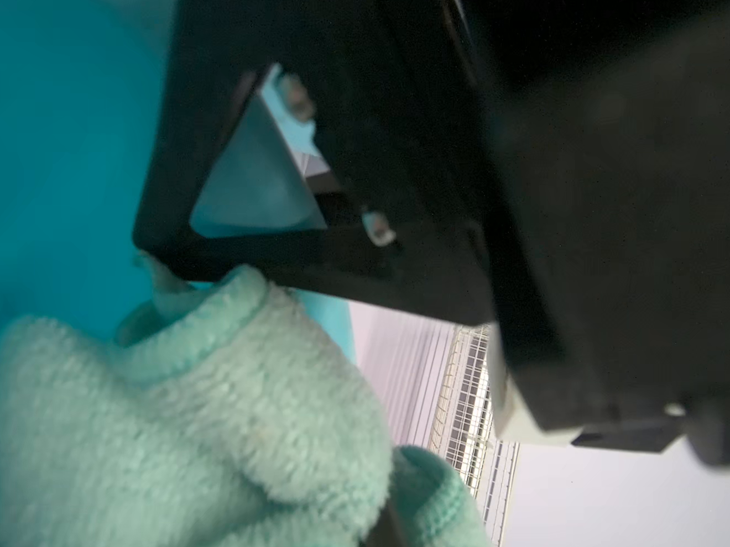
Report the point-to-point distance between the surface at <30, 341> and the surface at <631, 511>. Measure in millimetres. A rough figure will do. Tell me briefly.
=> Close to 722 millimeters.
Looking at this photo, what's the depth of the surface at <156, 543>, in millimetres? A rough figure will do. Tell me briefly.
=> The camera is 58 millimeters from the surface at <156, 543>.
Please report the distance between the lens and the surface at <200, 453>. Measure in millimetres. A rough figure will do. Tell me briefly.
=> Somewhere near 62 millimeters.
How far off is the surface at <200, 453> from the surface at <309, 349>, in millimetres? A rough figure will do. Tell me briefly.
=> That's roughly 25 millimeters.
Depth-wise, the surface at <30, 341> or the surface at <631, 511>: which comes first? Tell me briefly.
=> Closer: the surface at <30, 341>
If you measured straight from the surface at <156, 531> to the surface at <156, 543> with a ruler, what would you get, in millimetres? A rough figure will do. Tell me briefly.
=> My estimate is 2 millimeters.
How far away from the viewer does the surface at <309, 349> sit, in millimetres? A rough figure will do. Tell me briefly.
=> The depth is 73 millimeters.
